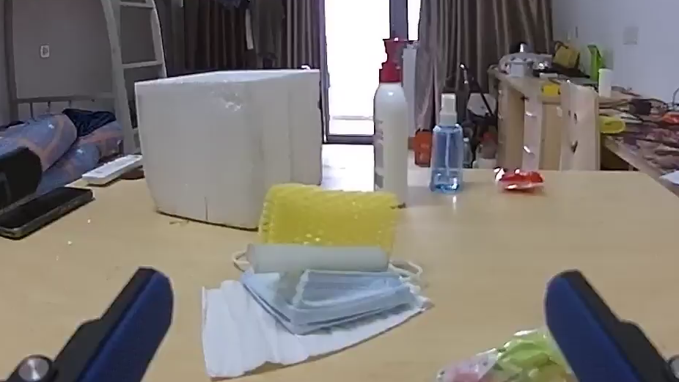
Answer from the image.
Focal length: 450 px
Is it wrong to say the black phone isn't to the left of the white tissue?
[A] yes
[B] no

[A] yes

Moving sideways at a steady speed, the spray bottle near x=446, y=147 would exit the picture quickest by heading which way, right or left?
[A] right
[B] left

[A] right

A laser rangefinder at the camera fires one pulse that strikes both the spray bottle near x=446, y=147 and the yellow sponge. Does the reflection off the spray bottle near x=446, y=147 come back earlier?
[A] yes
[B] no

[B] no

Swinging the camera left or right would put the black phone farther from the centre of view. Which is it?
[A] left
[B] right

[B] right

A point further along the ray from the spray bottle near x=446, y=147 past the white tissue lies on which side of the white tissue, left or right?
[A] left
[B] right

[A] left

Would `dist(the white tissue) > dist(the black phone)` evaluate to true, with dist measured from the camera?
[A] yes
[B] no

[B] no

